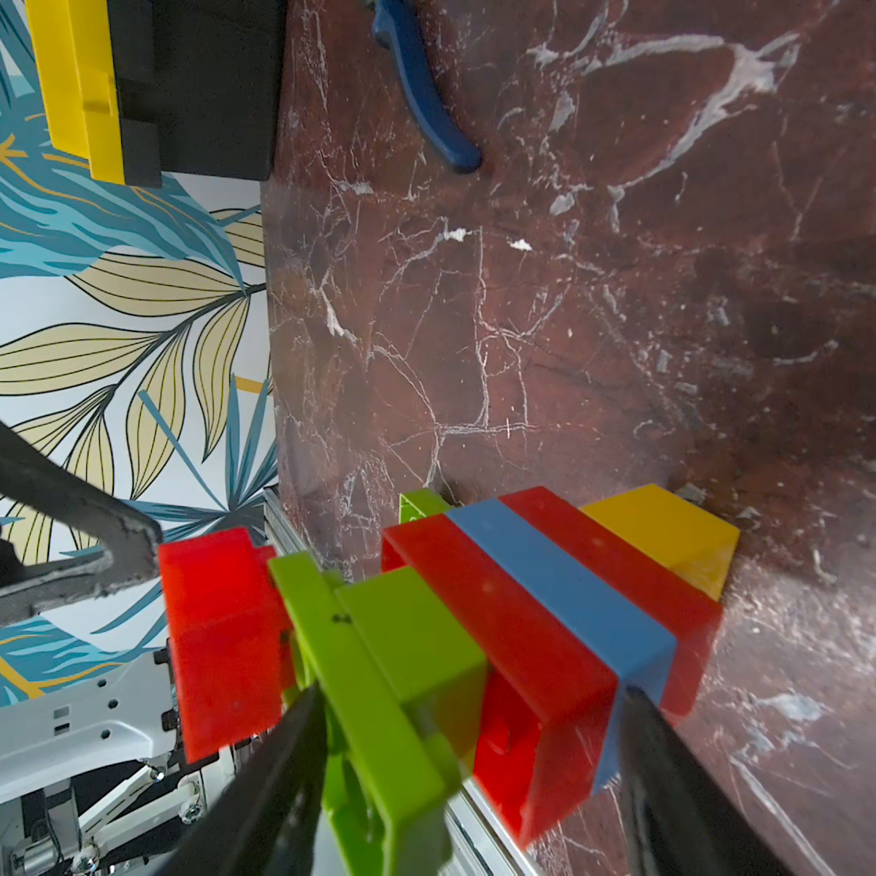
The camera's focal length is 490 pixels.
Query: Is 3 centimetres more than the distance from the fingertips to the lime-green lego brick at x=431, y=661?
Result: yes
